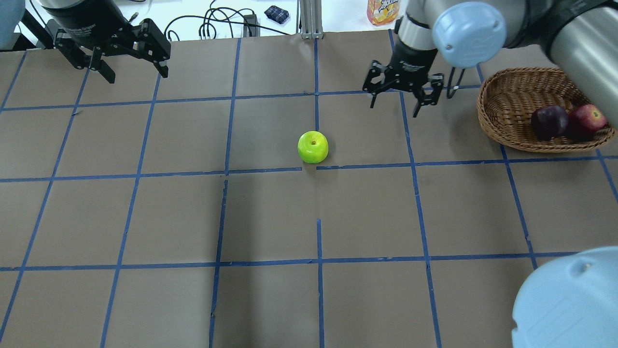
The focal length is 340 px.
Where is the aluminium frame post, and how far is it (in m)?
(311, 25), 1.023 m
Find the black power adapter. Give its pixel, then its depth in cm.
(251, 24), 117.9 cm
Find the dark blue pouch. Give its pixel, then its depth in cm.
(279, 15), 121.0 cm
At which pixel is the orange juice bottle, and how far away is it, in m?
(379, 12), 1.152 m
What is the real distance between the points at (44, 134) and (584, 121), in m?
1.449
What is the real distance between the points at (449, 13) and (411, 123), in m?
0.529
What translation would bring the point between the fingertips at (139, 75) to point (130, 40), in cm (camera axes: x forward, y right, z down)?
-8.5, 3.0, -2.6
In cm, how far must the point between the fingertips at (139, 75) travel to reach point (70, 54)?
9.9
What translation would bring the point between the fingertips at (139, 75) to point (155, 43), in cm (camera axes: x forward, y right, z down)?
-7.9, 6.4, -2.4
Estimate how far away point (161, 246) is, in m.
0.824
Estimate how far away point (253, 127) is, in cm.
94.5
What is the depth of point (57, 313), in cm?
77.2
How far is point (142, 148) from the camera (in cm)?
94.1
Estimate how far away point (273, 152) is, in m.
0.911
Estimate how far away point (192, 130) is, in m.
0.954
